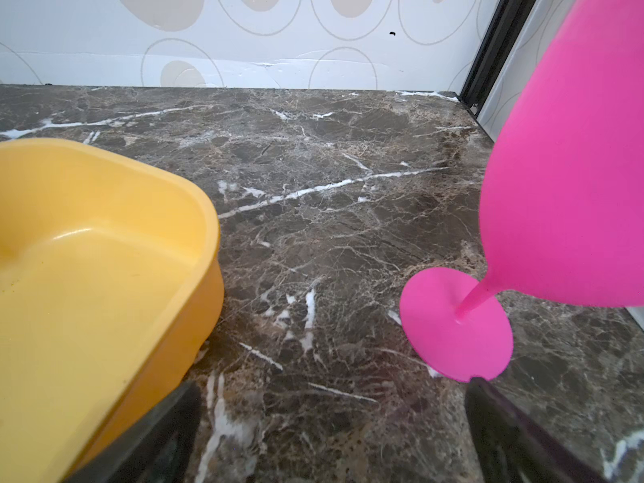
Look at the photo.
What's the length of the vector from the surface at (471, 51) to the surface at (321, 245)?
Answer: 0.375 m
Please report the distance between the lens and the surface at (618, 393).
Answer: 0.155 m
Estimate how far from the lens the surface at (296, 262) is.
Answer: 0.197 m
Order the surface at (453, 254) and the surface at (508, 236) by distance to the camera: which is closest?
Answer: the surface at (508, 236)
